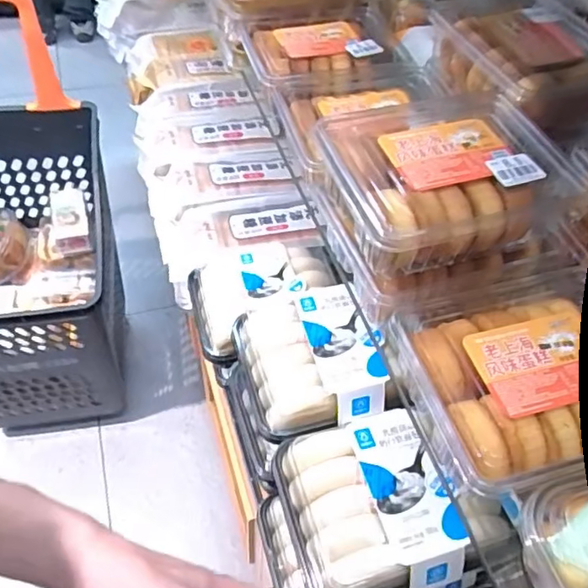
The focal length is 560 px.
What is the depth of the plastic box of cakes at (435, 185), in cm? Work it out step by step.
Edges: (321, 149), (554, 149)
Real size ≈ 19.1 cm
Apparent size = 554 − 321 = 233 px
Distance from the camera = focal length × real size ÷ apparent size = 560 × 19.1 ÷ 233 = 45.9 cm
